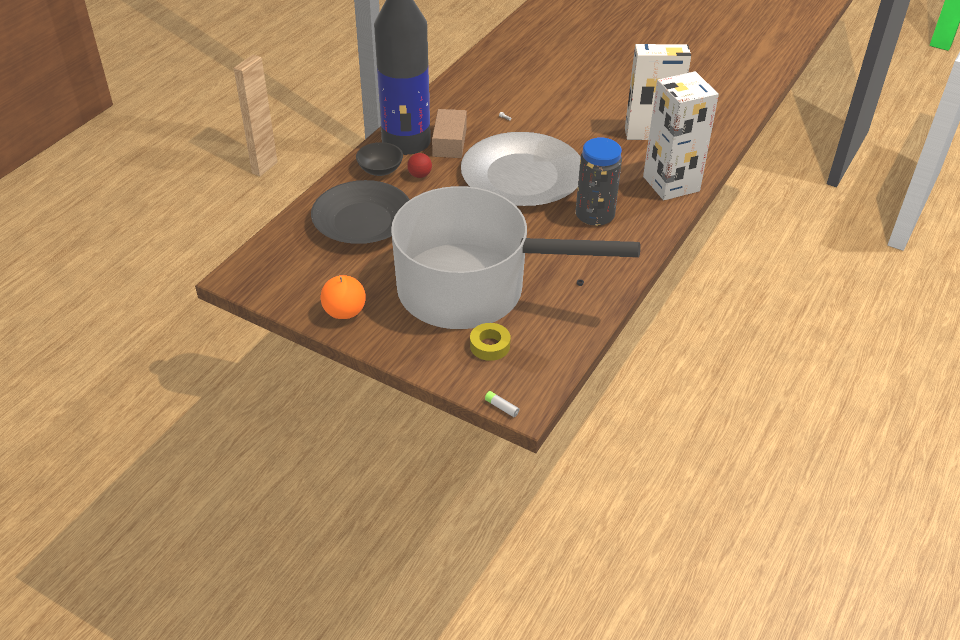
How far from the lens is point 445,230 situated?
5.505 feet

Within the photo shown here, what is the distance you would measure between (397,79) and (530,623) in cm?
108.1

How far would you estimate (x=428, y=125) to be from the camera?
1.872 m

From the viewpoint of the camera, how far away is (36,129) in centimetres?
315.1

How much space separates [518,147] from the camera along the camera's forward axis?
1884mm

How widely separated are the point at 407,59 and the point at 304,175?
1442 millimetres

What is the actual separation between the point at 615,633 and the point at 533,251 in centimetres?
91.8

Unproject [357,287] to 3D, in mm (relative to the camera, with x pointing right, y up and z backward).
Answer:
(-180, 48, -1551)

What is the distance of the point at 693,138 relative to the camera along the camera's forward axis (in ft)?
5.643

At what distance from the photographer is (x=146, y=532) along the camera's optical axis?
223.4 cm

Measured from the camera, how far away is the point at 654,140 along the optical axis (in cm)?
176.6

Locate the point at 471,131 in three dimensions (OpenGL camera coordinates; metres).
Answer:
(-0.016, 0.345, -1.933)

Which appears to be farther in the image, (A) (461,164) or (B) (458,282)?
(A) (461,164)

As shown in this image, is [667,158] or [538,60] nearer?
[667,158]

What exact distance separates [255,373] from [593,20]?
1144mm

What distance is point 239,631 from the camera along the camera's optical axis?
2072mm

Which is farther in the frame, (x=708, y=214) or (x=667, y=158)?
(x=708, y=214)
